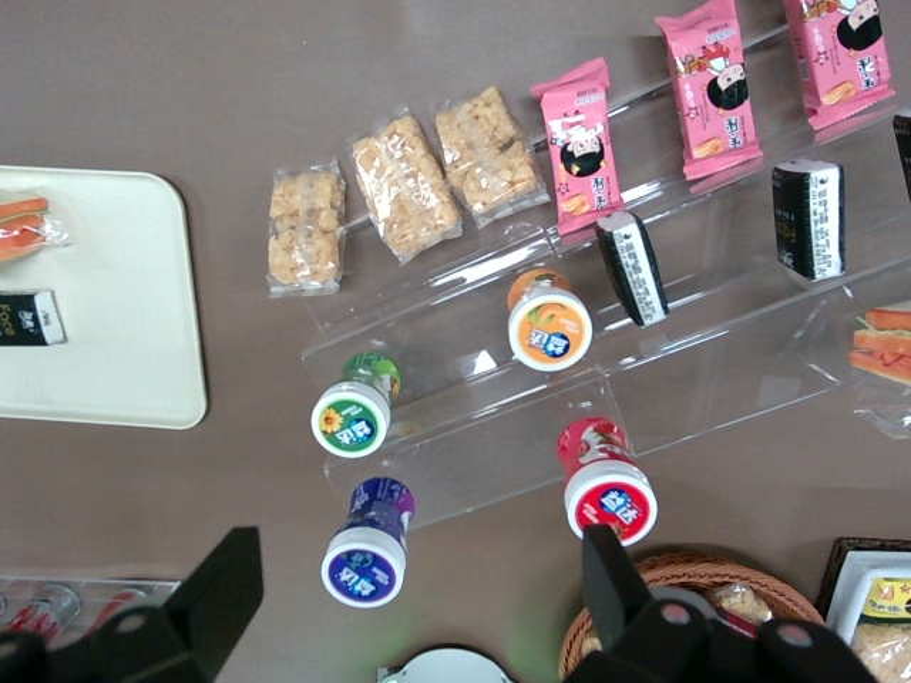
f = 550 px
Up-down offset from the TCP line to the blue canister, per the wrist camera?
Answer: 11.5 centimetres down
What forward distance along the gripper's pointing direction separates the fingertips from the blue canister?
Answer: 18.9 centimetres
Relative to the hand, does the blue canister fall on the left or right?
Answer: left
